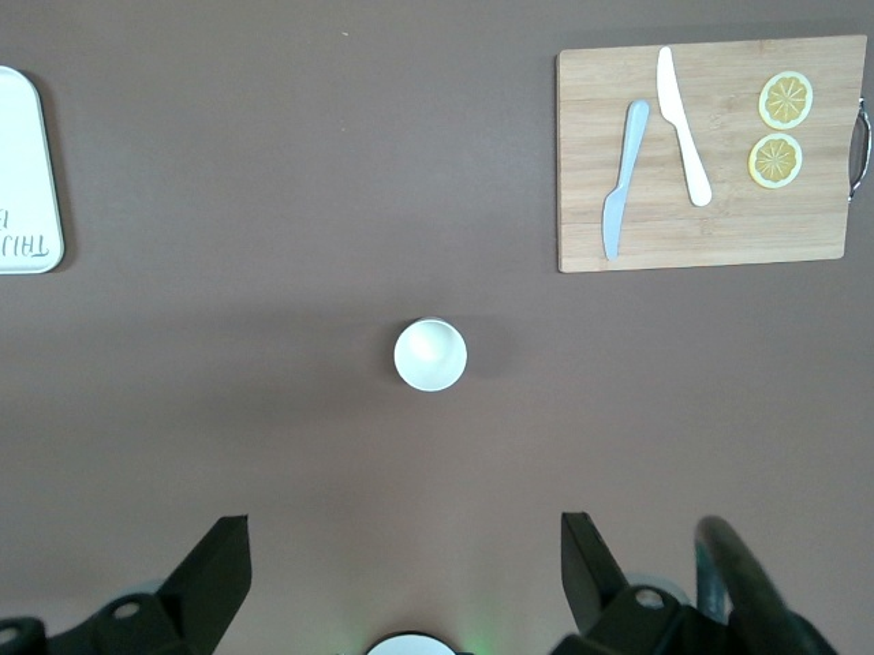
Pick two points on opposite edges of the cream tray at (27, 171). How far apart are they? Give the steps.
Real size ≈ 20.8 cm
Opposite edges: (32, 83), (32, 273)
Size in pixels = 273 − 83 = 190 px
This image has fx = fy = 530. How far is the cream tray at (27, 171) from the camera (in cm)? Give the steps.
Distance from the camera = focal length × real size ÷ size in pixels = 530 × 20.8 ÷ 190 = 58.0 cm
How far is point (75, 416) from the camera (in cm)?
64.9
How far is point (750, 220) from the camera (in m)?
0.601
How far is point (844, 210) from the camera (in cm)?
60.2
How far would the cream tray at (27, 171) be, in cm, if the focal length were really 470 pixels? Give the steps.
Distance from the camera = focal length × real size ÷ size in pixels = 470 × 20.8 ÷ 190 = 51.5 cm
